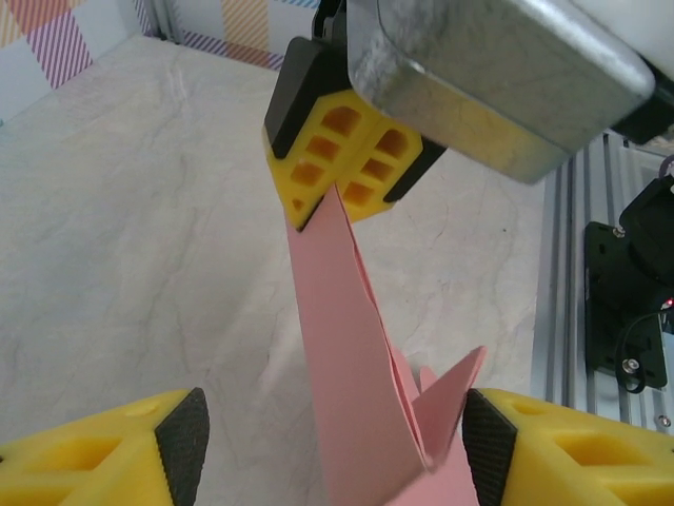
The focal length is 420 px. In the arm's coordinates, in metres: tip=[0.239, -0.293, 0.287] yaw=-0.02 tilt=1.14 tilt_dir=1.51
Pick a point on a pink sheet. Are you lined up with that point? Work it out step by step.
Pink sheet: at (392, 450)
Where the gripper would land if lowered vertically: (332, 422)
Gap right in the picture ≈ 0.011 m
Gap up in the picture ≈ -0.010 m
Picture right, in the arm's axes = (cos(yaw), sin(yaw)) = (cos(-0.02), sin(-0.02)) = (1.000, -0.020)
Picture up, in the arm's axes = (-sin(yaw), cos(yaw)) = (0.020, 1.000)
Move = gap right × picture right + gap up × picture up = 0.011 × (1.000, -0.020) + (-0.010) × (0.020, 1.000) = (0.011, -0.010) m
Target = tip + move = (0.239, -0.293) + (0.011, -0.010) = (0.250, -0.303) m
Distance to move = √(0.011² + (-0.010)²) = 0.015 m
Lined up (within 0.02 m)? 0.015 < 0.02, so yes
